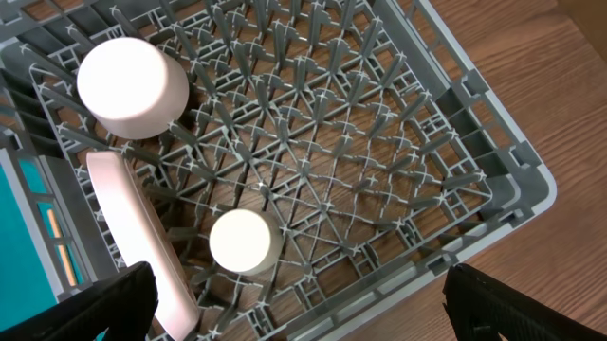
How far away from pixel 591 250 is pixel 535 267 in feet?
0.26

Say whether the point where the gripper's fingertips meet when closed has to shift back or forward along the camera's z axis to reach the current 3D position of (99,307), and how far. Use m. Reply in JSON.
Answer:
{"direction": "back", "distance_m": 0.026}

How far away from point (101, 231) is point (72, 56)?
0.808 feet

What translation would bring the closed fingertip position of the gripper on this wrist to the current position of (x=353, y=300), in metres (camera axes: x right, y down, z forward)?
(0.057, 0.110, 0.241)

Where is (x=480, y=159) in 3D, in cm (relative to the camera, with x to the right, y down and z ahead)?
(23.0, -1.2, 39.3)

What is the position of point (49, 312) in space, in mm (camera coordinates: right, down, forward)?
(-52, 29, 63)

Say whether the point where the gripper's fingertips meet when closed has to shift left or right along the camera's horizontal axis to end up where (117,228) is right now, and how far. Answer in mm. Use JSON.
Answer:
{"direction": "left", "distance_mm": 130}

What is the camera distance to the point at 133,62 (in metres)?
0.34

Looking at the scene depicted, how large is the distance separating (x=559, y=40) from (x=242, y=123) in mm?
487

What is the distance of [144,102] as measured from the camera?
332 mm

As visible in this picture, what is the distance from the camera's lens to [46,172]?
0.35 meters

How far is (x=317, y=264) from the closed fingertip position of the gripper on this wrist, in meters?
0.30

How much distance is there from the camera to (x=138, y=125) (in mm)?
344

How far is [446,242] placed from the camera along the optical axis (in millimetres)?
377

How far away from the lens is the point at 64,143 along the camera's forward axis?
398 millimetres

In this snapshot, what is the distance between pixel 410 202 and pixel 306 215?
13.2 centimetres

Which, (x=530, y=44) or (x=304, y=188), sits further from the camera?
(x=530, y=44)

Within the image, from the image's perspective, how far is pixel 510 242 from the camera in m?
0.40

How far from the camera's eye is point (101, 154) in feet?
0.83

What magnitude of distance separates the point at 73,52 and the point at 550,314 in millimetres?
543

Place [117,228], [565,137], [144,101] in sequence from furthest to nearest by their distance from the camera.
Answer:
[565,137] → [144,101] → [117,228]

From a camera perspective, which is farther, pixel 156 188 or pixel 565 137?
pixel 565 137

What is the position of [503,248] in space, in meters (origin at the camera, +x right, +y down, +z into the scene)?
(0.266, 0.105, 0.401)

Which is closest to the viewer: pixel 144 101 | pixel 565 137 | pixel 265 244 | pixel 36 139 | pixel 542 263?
pixel 265 244

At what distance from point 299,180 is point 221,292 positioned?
0.555 feet

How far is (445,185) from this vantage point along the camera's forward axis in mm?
397

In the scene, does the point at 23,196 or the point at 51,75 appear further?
the point at 51,75
